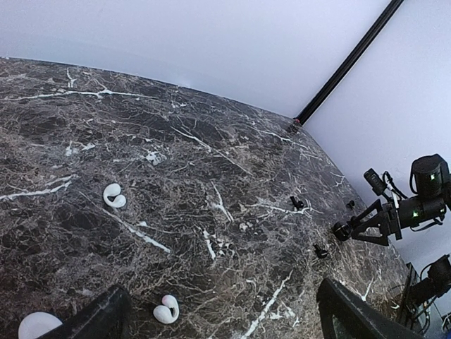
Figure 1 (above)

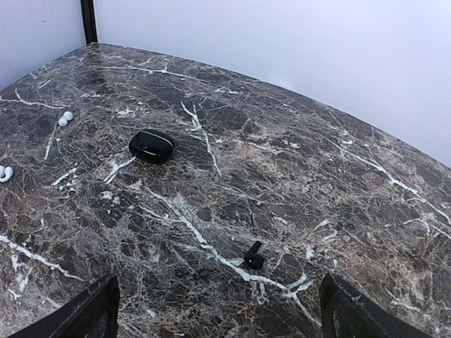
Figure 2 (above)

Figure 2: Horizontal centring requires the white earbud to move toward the right.
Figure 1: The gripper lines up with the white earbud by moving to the left.
